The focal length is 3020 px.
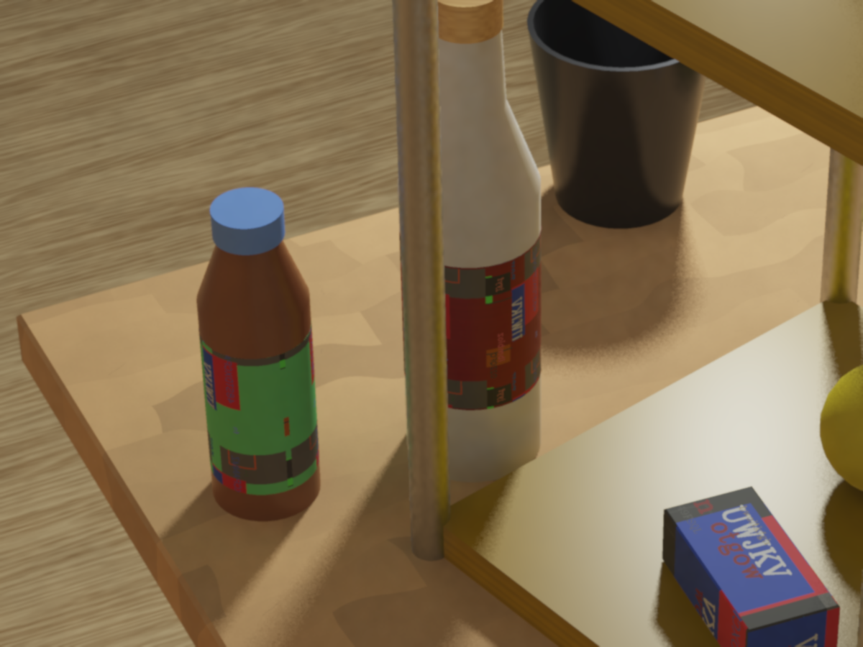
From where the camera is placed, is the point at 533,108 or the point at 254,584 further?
the point at 533,108

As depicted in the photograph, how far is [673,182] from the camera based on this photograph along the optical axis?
1467 mm

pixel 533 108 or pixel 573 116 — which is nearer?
pixel 573 116

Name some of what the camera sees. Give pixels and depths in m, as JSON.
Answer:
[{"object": "box", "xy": [747, 574], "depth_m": 1.198}, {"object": "cup", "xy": [612, 117], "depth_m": 1.425}]

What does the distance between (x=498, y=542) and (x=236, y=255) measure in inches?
6.41

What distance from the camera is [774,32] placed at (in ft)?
3.260

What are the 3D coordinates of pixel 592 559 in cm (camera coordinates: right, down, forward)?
(6.7, 9.8, 125.0)

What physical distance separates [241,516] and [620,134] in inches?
10.84

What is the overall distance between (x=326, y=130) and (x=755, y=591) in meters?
1.542

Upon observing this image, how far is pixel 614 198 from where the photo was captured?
1.461 meters

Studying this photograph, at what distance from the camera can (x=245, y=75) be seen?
2.768m

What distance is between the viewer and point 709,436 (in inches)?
51.74

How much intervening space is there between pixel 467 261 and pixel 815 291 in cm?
24.5

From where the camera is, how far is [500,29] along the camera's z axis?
121.1 centimetres

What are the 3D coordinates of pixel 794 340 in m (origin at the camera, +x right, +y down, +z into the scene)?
(0.165, 0.008, 1.369)

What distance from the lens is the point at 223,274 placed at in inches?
48.75

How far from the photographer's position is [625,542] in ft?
4.130

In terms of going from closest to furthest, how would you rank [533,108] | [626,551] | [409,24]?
1. [409,24]
2. [626,551]
3. [533,108]
